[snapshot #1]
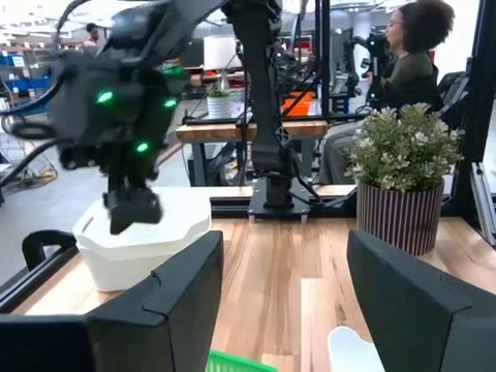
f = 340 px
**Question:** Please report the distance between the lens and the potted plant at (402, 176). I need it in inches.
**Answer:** 19.0 in

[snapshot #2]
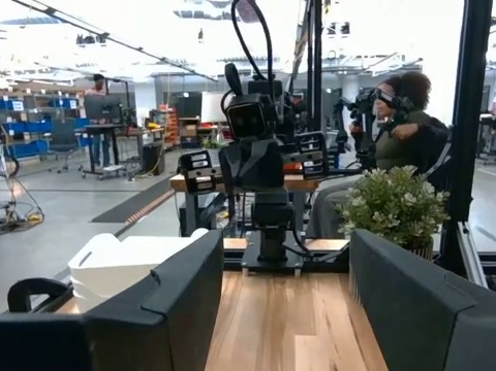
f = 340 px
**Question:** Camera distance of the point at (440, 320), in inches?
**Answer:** 2.4 in

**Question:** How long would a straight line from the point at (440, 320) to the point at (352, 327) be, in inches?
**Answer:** 20.3 in

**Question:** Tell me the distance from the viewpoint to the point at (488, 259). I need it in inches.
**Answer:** 26.6 in

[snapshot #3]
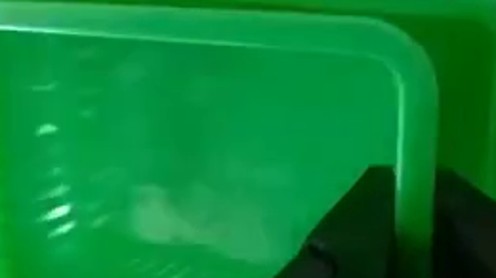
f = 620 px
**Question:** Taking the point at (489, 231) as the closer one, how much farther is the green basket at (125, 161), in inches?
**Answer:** 4.0 in

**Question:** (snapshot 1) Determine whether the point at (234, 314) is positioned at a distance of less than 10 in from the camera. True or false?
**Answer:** False

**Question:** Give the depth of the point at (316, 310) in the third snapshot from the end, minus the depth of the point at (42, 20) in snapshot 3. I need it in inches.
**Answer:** 13.4 in

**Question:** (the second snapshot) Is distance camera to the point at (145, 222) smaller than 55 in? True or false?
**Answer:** False

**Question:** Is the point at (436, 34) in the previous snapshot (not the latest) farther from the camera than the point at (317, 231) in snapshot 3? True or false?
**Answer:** True

